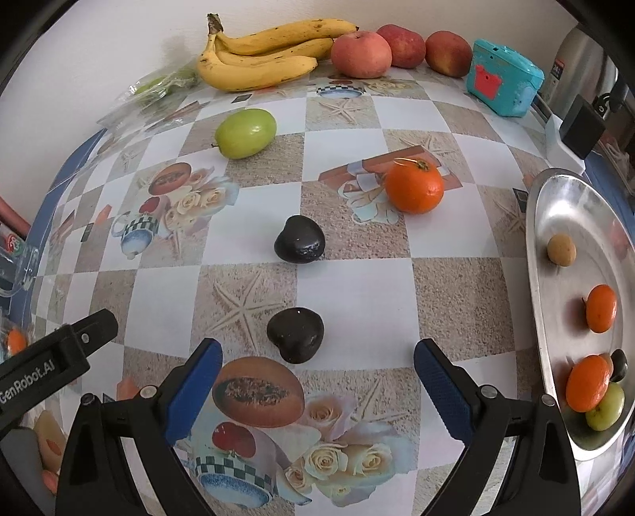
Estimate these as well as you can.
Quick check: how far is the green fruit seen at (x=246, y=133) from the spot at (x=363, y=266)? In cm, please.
Approx. 13 cm
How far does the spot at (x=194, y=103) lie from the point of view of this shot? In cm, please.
Approx. 25 cm
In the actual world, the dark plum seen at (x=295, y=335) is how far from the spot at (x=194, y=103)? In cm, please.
Approx. 34 cm
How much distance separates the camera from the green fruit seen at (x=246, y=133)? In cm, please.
Approx. 15 cm
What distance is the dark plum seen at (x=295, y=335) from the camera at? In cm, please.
Approx. 11 cm
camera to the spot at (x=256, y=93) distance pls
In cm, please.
Approx. 23 cm
